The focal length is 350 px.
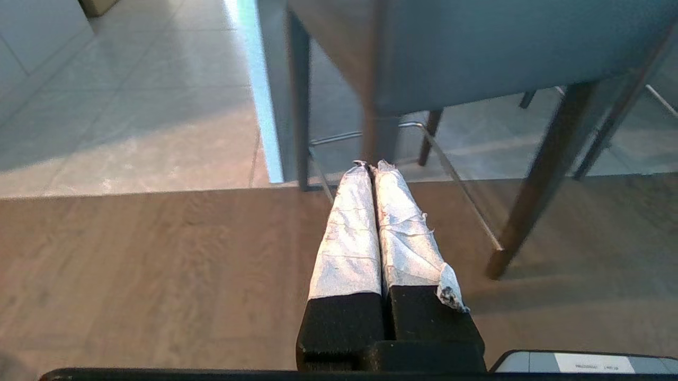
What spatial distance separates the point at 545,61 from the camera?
377 mm

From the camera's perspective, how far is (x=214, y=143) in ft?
3.73

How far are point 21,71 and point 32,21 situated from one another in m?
0.23

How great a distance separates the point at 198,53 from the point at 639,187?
5.833 ft

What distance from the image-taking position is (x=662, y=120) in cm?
127.4

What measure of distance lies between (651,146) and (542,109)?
0.36 metres

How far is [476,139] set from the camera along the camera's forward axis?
3.853 ft

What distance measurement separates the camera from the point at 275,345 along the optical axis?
70.7 cm

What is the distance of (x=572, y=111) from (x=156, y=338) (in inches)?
33.82

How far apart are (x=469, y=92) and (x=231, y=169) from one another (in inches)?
32.68

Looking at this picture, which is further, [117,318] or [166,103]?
[166,103]

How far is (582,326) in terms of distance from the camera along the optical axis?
746 millimetres

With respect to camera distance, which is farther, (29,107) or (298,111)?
(29,107)

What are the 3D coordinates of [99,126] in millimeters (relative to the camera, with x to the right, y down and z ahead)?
(-845, -245, 1191)

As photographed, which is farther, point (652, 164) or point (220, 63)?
point (220, 63)

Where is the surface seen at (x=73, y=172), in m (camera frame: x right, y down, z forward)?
(-0.815, -0.071, 1.034)

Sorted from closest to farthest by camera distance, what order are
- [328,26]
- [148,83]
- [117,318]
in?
[328,26] < [117,318] < [148,83]

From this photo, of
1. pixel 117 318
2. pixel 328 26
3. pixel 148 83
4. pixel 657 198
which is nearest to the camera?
pixel 328 26

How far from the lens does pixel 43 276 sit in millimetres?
804

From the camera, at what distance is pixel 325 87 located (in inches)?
54.73

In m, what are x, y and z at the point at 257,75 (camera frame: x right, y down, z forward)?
(-0.189, -0.270, 0.772)

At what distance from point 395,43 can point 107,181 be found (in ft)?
3.36

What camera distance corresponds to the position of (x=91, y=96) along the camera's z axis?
1323 millimetres
